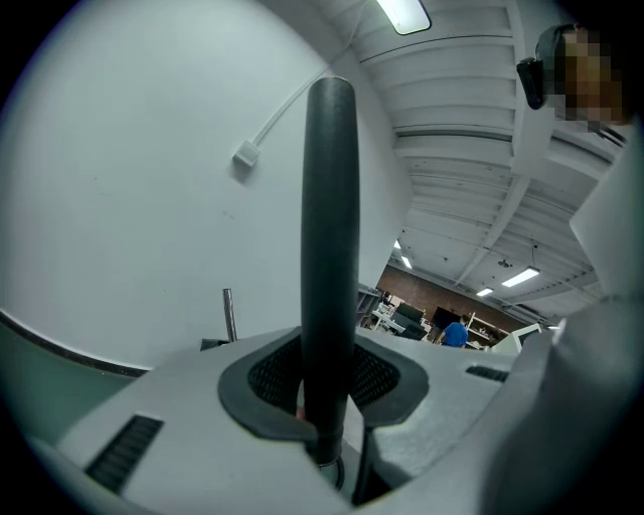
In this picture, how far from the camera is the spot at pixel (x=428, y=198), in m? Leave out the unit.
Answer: 2.135
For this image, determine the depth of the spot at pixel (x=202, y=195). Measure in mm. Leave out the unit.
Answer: 503
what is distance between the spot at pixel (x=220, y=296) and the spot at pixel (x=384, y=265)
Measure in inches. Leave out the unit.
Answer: 77.0
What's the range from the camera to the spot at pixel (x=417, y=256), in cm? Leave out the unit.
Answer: 490.6
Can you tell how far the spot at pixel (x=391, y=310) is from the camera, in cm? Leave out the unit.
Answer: 379.6
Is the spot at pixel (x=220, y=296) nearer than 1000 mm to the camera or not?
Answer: Yes
